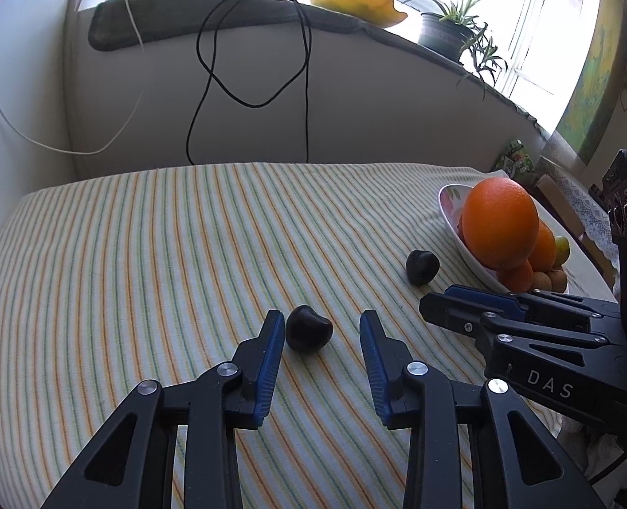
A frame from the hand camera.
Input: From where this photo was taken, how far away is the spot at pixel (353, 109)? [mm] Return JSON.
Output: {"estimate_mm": 462}
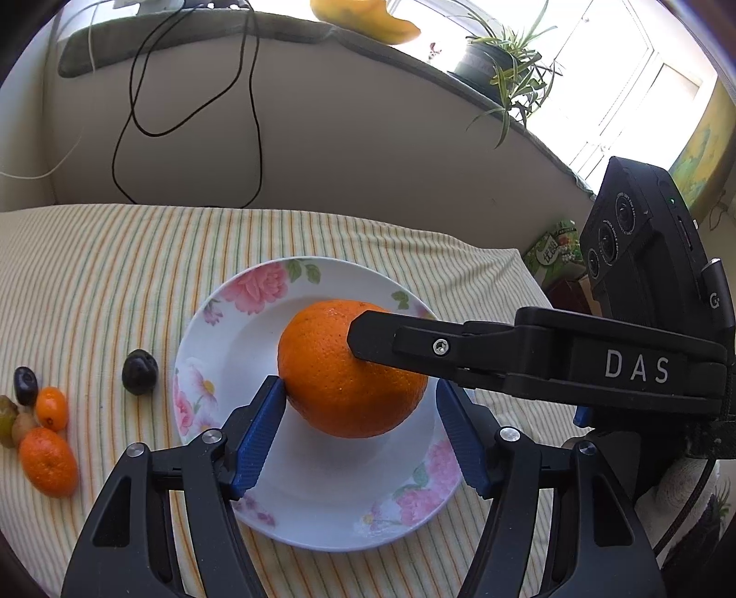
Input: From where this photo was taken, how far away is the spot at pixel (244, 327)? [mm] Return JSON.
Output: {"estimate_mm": 157}
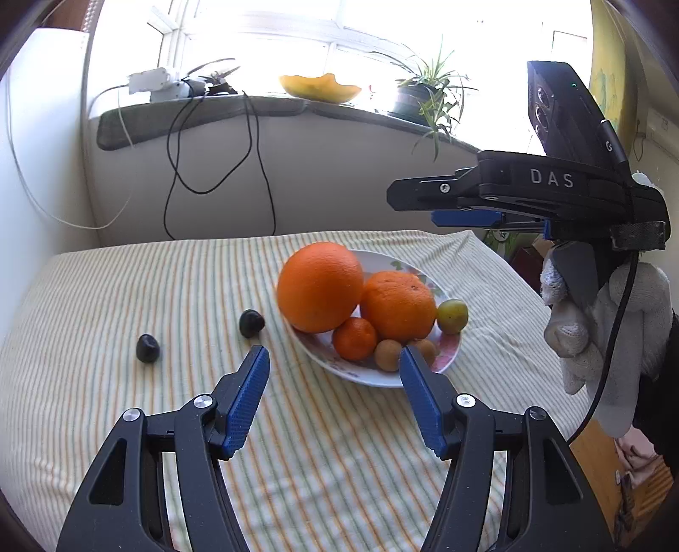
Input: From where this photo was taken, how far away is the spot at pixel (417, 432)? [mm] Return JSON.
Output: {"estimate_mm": 177}
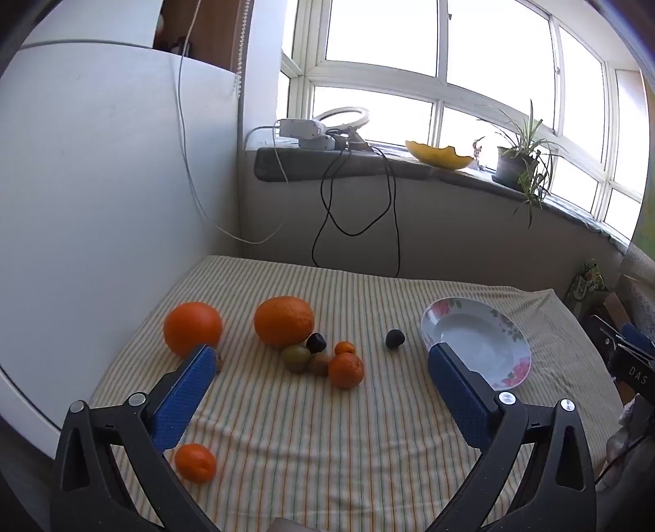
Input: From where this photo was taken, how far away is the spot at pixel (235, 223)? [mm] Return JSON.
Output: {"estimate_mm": 613}
